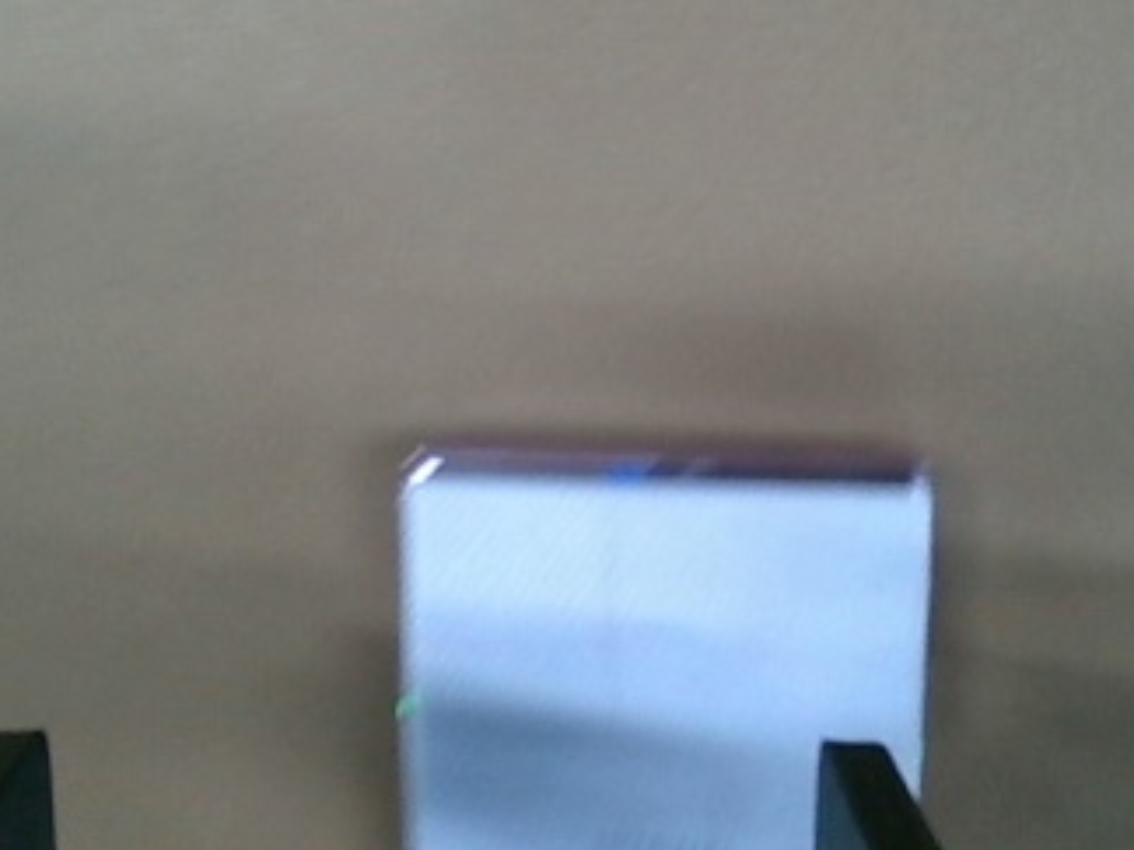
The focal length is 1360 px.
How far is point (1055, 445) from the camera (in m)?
0.20
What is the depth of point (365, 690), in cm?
21.8
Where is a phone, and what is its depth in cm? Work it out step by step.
Pixel: (642, 627)
Edge pixels: (401, 738), (922, 744)
Apparent size = sqrt((922 - 401)**2 + (744 - 738)**2) = 521 px
Physical size ~ 7.5 cm
Depth = focal length * physical size / apparent size = 1360 * 7.5 / 521 = 19.6 cm
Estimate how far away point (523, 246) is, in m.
0.20
